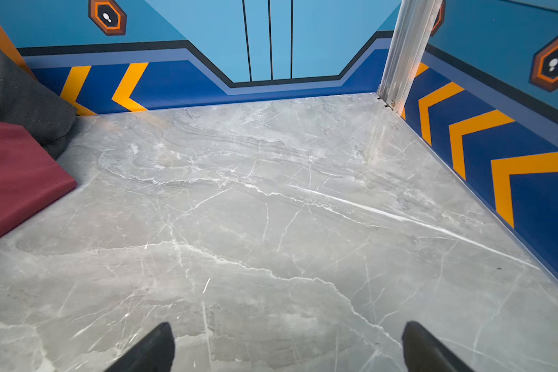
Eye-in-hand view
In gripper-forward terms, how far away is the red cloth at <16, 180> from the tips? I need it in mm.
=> 147 mm.
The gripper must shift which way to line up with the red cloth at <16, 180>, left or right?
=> Left.
